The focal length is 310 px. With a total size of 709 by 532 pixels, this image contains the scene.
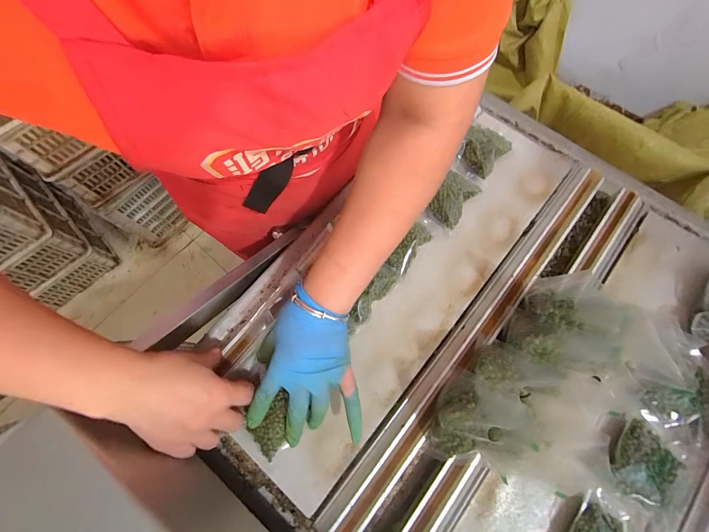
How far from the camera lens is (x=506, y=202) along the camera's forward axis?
0.48 m

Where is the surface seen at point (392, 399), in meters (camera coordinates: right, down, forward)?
(0.047, 0.167, 0.392)

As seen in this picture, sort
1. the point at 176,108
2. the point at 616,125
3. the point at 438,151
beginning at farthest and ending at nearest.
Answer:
1. the point at 616,125
2. the point at 438,151
3. the point at 176,108

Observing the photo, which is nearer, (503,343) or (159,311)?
(503,343)

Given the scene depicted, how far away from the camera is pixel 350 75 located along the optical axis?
195mm

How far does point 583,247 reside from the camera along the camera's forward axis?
44.9 cm

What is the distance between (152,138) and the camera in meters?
0.19

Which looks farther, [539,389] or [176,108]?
[539,389]

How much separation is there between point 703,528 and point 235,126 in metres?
0.60

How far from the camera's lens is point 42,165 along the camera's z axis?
0.84 metres

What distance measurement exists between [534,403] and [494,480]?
110mm

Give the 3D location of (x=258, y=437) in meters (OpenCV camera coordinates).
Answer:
(-0.111, 0.196, 0.358)

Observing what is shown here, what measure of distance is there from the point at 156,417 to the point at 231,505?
135 mm

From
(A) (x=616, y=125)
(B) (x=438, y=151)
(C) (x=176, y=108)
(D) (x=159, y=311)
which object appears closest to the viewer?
(C) (x=176, y=108)

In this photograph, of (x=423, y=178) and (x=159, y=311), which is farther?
(x=159, y=311)

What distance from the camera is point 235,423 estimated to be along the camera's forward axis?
343mm

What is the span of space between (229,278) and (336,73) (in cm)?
34.3

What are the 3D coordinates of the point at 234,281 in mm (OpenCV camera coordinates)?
(-175, 23, 454)

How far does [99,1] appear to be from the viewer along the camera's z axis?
137 millimetres

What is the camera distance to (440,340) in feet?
1.36

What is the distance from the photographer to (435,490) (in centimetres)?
35.1

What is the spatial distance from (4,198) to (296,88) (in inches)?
51.06

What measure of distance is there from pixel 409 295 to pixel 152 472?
0.33 meters
